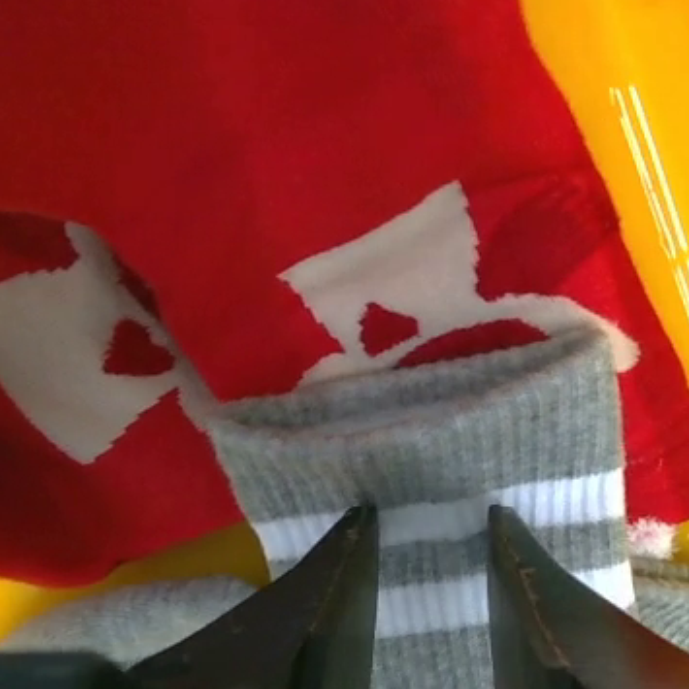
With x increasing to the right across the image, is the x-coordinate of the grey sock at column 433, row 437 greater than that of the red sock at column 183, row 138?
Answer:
Yes.
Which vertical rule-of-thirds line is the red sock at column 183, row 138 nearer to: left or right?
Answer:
Left.
